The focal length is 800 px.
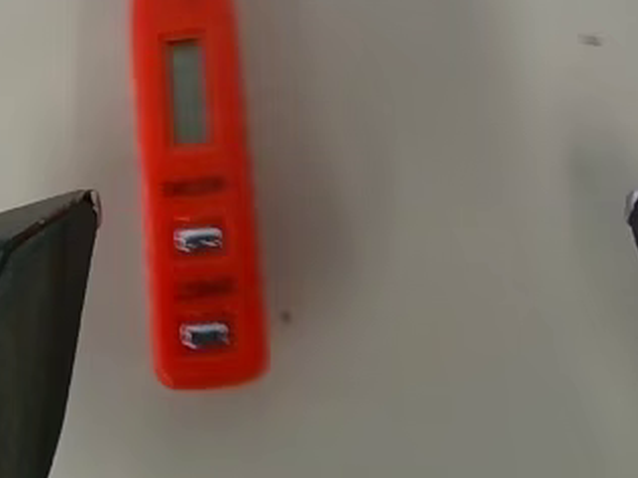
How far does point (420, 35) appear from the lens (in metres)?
0.127

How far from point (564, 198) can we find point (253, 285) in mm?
51

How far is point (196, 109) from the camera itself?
114 millimetres

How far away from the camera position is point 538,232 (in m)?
0.125

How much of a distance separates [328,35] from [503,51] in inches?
1.13

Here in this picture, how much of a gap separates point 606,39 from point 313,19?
48 millimetres

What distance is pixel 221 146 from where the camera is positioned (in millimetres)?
115

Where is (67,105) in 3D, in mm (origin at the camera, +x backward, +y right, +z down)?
(-125, -40, -21)

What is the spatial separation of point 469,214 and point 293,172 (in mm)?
28

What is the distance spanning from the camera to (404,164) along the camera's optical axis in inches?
4.98

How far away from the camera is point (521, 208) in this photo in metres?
0.126

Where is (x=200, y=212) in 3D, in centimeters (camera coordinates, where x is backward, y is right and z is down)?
(-11.4, -1.7, -0.4)

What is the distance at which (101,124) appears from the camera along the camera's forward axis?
12.5cm

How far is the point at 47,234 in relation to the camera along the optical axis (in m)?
0.085

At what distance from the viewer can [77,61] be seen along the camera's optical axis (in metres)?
0.126

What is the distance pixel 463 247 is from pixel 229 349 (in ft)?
0.131

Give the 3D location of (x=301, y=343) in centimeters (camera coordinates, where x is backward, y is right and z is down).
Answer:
(-12.3, -0.3, 1.6)
